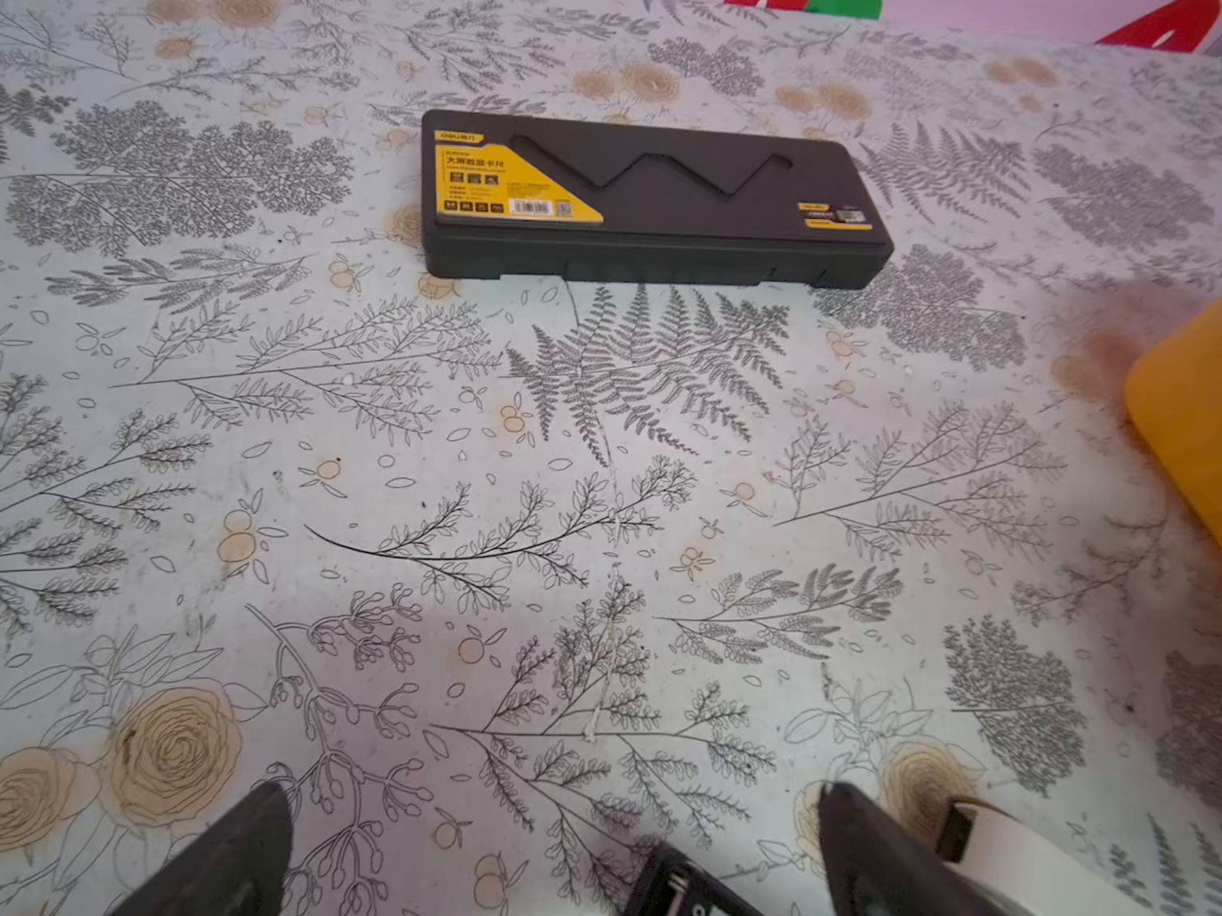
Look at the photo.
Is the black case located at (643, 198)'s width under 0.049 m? No
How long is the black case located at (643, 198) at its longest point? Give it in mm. 245 mm
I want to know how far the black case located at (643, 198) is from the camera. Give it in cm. 27.6 cm
